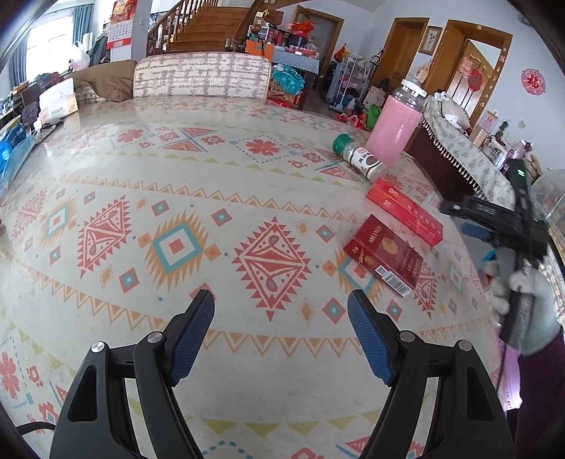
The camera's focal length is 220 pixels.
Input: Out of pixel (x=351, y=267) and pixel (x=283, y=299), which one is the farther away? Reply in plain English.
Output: That would be pixel (x=351, y=267).
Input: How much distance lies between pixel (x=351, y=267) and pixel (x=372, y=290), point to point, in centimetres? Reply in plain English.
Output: Close to 3.4 cm.
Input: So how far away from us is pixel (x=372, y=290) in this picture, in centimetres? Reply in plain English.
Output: About 20.6 cm.
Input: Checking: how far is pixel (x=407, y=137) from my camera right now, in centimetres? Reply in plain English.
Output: Around 31.4 cm.
